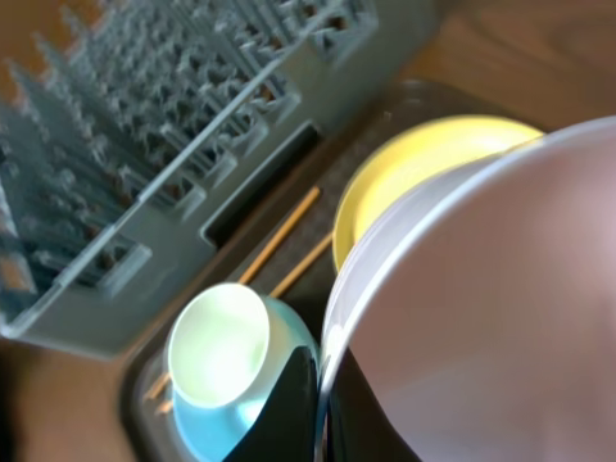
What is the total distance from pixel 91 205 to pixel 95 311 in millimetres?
197

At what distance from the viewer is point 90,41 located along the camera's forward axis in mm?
642

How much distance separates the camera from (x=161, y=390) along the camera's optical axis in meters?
0.373

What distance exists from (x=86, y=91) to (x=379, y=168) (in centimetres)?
48.9

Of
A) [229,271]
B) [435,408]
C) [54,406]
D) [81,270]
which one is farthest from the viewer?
[54,406]

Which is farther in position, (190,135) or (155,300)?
(190,135)

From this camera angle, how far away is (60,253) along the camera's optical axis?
46.7cm

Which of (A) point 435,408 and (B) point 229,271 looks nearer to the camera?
(A) point 435,408

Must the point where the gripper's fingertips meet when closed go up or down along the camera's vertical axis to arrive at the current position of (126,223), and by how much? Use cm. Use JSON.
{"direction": "up", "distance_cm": 4.0}

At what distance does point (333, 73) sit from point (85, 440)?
0.408 meters

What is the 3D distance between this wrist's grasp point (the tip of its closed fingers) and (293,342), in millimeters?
187

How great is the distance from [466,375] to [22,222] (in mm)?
519

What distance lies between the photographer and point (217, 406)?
25.4 centimetres

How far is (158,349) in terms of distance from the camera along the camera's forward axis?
391 millimetres

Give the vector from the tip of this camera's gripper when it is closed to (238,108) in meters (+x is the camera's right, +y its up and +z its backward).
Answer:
(-0.058, 0.134, -0.243)

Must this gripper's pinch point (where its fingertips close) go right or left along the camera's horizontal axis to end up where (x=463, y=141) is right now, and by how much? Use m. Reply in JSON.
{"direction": "right", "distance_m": 0.122}

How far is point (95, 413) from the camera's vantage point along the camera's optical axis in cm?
39.5

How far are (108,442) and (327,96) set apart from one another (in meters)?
0.372

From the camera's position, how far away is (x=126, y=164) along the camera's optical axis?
509 millimetres

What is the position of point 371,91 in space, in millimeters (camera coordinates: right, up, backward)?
(63, 137, -407)

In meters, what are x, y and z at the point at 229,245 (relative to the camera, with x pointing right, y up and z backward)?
(-0.076, -0.014, -0.402)

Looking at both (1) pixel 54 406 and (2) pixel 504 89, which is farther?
(1) pixel 54 406

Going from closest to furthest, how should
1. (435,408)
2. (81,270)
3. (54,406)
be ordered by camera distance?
(435,408), (81,270), (54,406)

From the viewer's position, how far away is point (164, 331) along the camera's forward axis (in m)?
0.394

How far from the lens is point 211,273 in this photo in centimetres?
39.8

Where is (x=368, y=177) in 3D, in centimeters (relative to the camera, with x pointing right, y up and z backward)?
(5.1, 4.5, -35.0)

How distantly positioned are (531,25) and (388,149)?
177 millimetres
